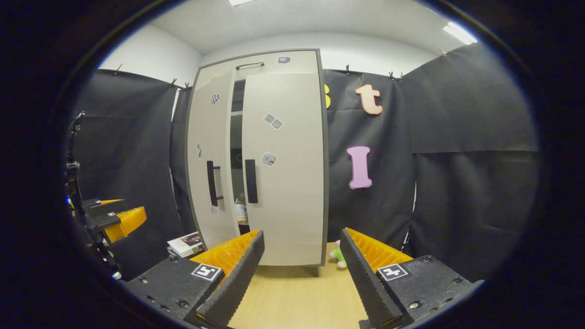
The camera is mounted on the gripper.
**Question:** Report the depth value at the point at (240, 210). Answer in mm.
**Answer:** roughly 532 millimetres

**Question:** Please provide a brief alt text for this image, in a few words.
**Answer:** Robot gripper facing a tall pale cabinet

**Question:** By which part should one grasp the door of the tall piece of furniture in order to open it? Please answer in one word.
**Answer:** Handle

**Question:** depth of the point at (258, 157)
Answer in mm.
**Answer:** roughly 464 millimetres

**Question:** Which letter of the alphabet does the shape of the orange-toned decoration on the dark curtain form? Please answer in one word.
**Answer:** T

